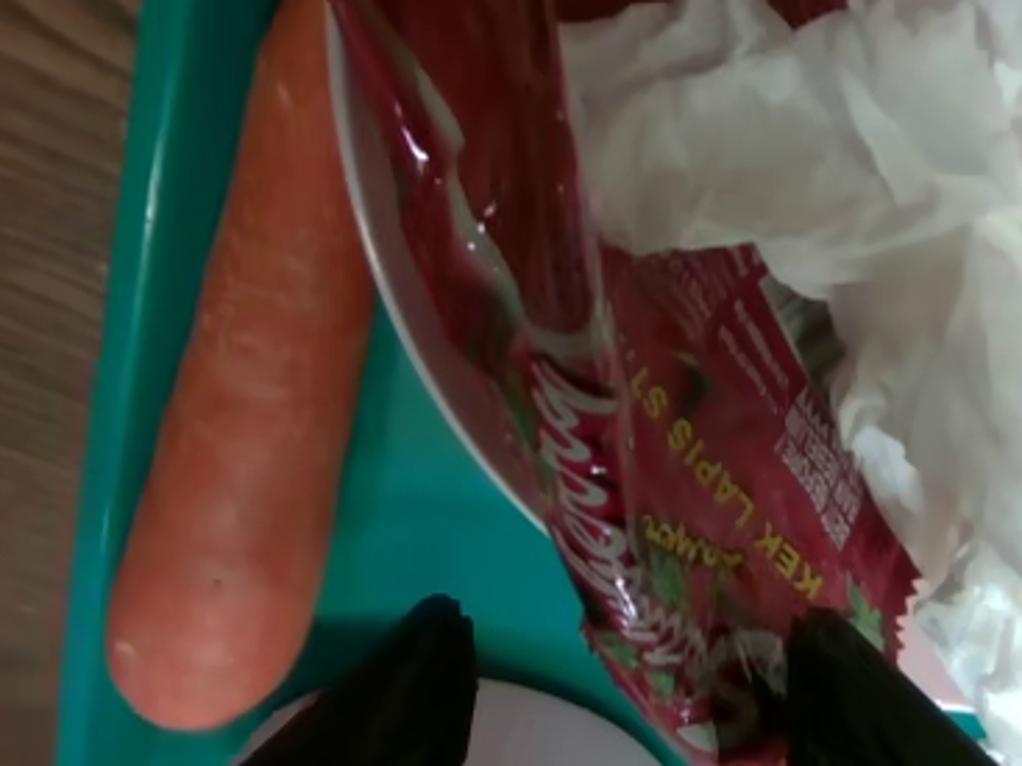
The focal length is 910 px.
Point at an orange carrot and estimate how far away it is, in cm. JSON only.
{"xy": [224, 561], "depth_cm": 12.7}
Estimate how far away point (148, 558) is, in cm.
12.9
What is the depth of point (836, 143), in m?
0.10
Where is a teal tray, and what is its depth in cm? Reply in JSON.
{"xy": [435, 538], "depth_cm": 15.9}
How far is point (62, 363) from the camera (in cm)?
14.6
